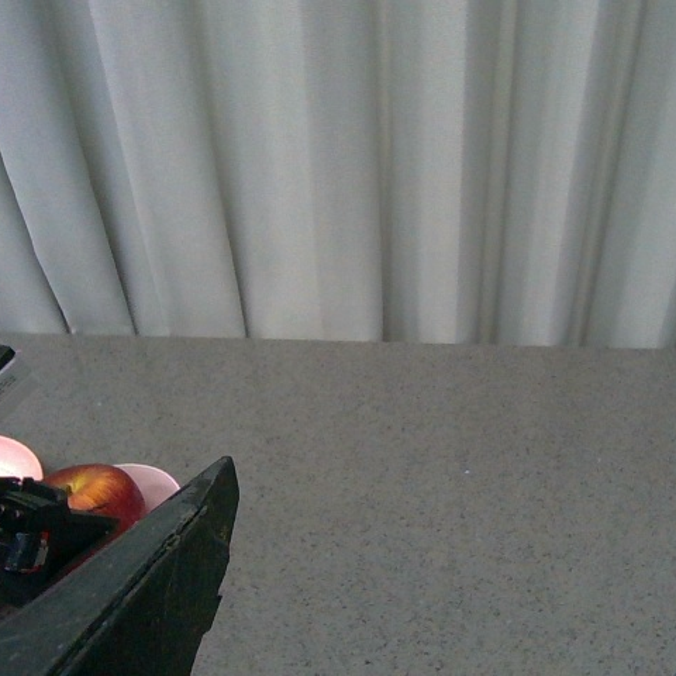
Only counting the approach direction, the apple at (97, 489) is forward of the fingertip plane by 19.2 cm.
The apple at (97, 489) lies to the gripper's left.
